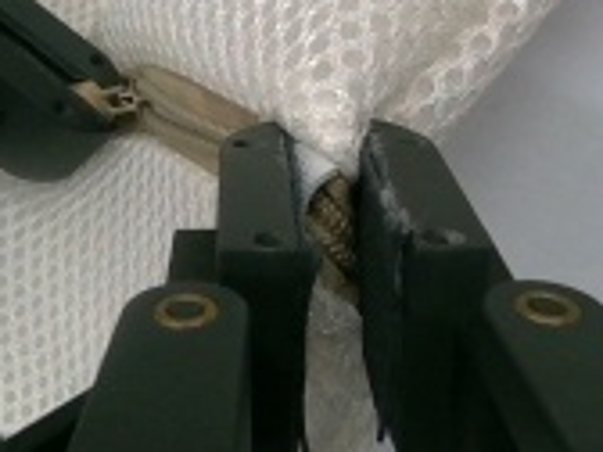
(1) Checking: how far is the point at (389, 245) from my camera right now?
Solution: I'd say 8.5 cm.
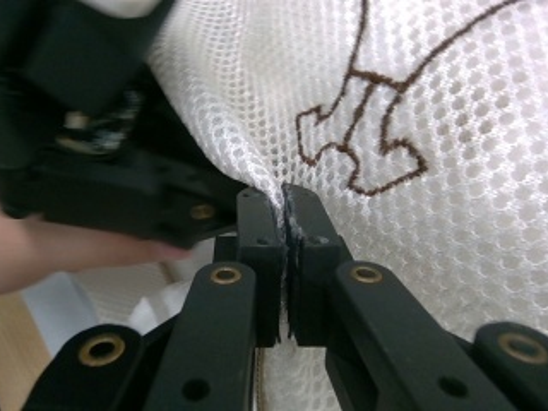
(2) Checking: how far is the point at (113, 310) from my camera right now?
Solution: I'd say 24.4 cm.
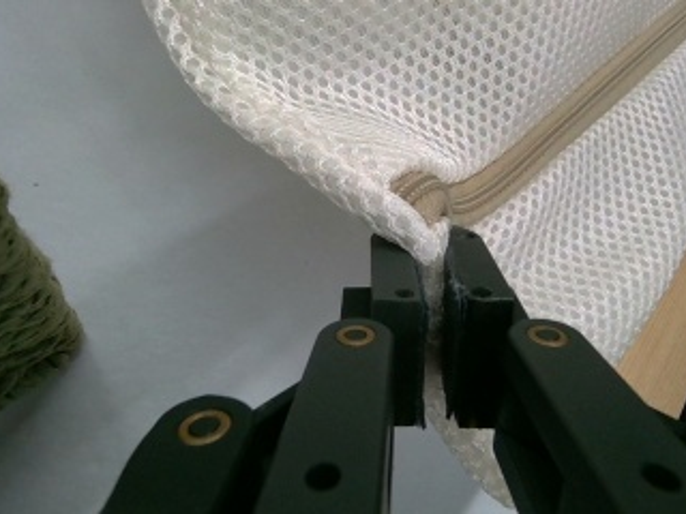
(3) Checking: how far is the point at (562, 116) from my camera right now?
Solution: I'd say 17.6 cm.
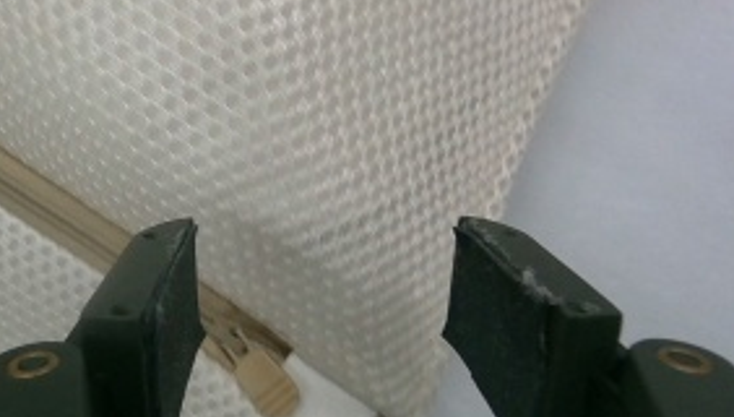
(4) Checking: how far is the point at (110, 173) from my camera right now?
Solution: I'd say 12.3 cm.
